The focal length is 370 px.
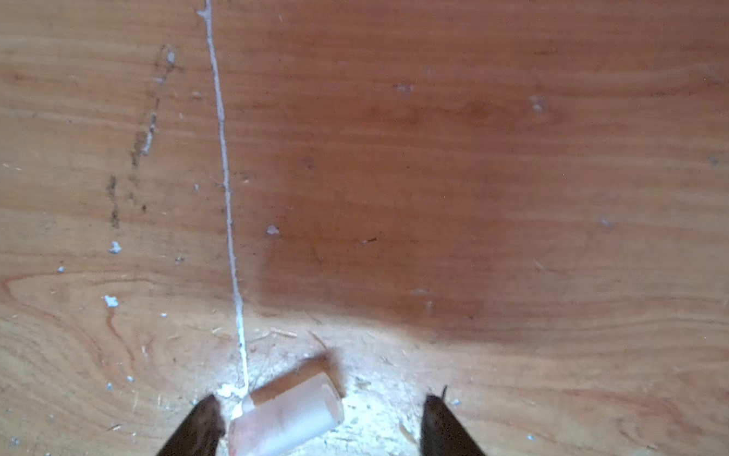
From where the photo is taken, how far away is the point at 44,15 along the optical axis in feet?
0.327

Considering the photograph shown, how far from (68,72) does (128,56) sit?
0.069 feet

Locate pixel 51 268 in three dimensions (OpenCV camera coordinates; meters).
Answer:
(-0.109, 0.013, 0.116)

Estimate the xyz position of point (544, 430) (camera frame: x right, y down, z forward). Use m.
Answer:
(0.056, 0.059, 0.127)

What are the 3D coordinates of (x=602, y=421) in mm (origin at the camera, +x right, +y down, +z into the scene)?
(72, 56, 127)

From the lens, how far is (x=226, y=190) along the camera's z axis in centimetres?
11.1

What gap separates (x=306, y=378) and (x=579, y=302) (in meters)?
0.087

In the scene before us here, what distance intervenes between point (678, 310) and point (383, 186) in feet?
0.300

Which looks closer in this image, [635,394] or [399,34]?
[399,34]

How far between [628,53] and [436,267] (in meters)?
0.074

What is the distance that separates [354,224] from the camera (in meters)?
0.114

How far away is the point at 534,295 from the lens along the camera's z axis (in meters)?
0.118

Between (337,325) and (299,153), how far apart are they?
0.174 feet

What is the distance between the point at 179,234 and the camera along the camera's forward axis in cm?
11.4

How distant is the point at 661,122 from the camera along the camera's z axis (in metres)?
0.109

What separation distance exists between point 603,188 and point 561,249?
0.019 meters

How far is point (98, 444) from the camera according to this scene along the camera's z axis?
0.129m

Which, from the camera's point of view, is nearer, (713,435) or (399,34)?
(399,34)

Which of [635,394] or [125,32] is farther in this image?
[635,394]

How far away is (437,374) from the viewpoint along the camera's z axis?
123 millimetres

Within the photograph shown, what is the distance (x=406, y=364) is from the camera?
0.123 meters
